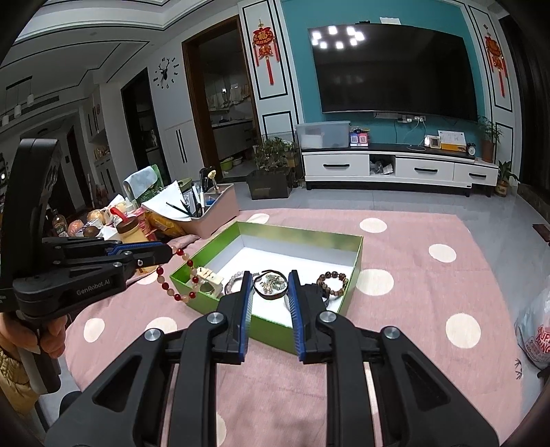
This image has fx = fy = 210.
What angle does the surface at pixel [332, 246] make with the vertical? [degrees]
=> 1
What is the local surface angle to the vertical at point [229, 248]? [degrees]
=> 1
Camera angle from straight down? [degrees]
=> 62
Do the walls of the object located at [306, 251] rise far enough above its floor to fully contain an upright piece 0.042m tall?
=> yes
